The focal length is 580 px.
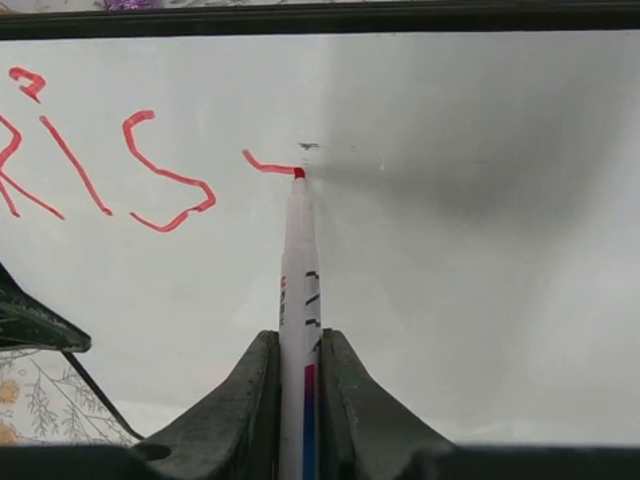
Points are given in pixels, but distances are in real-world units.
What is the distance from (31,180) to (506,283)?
175 millimetres

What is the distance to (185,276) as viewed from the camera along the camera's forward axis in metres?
0.237

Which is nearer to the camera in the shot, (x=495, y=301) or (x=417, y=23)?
(x=417, y=23)

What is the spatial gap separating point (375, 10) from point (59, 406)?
0.400 m

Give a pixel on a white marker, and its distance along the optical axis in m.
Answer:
[298, 280], 0.141 m

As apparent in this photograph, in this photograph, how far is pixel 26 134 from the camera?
0.191 metres

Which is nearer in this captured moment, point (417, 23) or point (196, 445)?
point (196, 445)

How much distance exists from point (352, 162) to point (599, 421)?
7.12 inches

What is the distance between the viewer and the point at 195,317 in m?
0.258

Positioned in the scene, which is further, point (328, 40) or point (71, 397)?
point (71, 397)

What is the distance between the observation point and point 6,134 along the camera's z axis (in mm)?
193

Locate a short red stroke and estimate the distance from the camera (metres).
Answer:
(269, 166), 0.186 metres

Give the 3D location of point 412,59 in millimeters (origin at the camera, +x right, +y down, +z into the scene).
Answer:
(24, -47, 156)

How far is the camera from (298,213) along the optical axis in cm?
16.4

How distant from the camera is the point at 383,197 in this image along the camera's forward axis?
19.3 cm

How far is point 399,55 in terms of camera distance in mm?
155

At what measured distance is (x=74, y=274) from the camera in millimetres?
249

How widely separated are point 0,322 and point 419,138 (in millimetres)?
213

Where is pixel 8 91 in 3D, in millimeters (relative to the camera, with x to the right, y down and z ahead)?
(-97, -46, 179)
